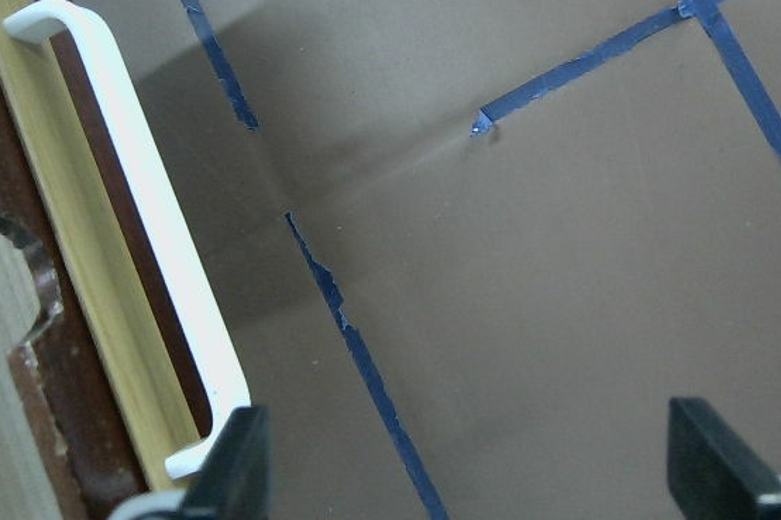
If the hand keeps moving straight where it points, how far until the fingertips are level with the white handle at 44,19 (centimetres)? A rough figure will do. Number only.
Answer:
8
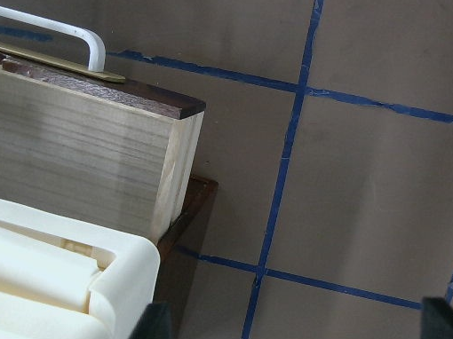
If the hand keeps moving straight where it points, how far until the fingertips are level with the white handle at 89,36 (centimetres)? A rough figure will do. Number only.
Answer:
18
